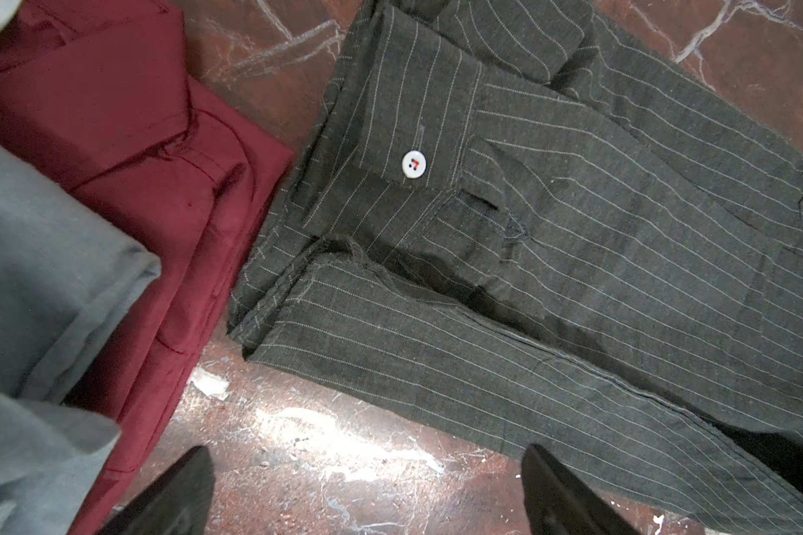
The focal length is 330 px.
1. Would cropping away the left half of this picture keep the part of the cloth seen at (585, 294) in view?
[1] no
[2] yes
[2]
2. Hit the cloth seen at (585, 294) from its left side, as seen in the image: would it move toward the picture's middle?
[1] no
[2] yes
[1]
